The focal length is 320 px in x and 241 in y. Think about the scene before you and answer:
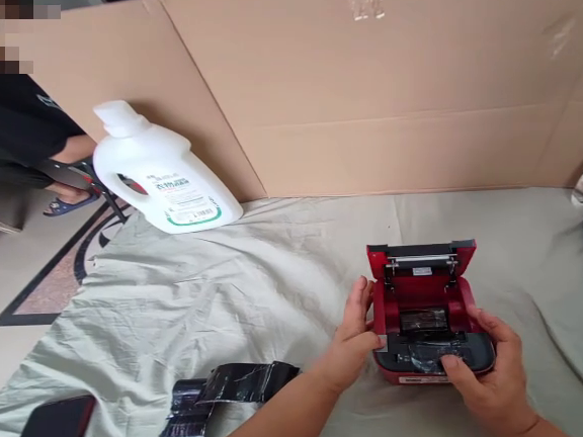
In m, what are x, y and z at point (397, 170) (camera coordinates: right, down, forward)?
(0.216, -0.129, 0.639)

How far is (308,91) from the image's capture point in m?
0.566

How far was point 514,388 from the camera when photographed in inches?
9.07

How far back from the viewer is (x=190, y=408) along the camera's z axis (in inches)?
14.78

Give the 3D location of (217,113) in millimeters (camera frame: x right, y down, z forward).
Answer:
(-115, -228, 615)

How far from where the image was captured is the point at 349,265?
0.523 metres

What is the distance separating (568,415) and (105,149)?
0.787 m

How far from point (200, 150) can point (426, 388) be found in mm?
629

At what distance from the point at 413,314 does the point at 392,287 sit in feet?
0.172

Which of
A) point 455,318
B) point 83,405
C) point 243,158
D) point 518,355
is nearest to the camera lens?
point 518,355

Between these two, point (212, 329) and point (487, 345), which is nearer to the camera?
point (487, 345)

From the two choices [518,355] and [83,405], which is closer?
[518,355]

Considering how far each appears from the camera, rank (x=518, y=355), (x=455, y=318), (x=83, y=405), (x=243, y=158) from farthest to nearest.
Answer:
1. (x=243, y=158)
2. (x=83, y=405)
3. (x=455, y=318)
4. (x=518, y=355)

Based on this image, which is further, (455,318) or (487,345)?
(455,318)

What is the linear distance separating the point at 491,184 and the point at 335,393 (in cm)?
58.7

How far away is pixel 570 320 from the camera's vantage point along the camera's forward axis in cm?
33.8

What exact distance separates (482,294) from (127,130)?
0.613 metres

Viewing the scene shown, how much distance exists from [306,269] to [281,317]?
0.115m

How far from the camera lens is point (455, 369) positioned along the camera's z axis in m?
0.245

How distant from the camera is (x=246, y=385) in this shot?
14.08 inches

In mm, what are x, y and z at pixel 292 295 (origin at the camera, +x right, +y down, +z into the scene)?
(2, 161, 499)

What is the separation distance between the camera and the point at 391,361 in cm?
28.2

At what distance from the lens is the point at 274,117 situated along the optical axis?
612 millimetres
